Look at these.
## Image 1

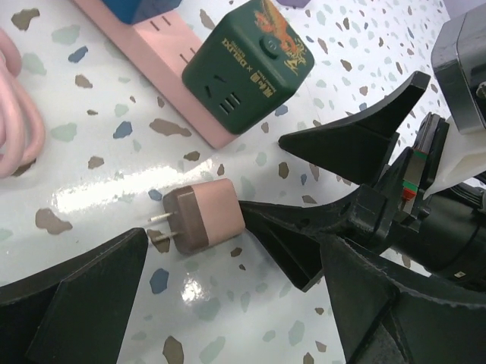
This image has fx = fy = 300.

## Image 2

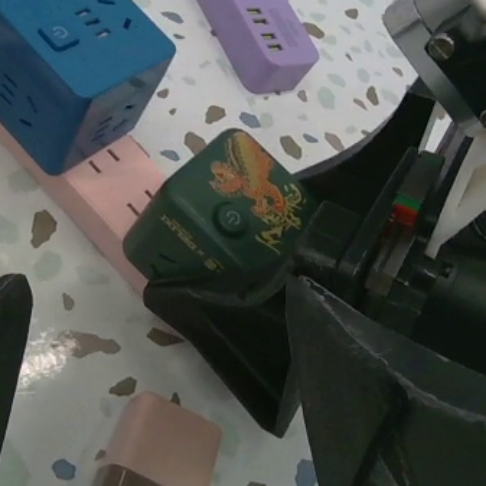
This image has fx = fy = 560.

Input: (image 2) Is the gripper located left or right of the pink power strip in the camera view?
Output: Right
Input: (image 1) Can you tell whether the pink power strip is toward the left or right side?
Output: Left
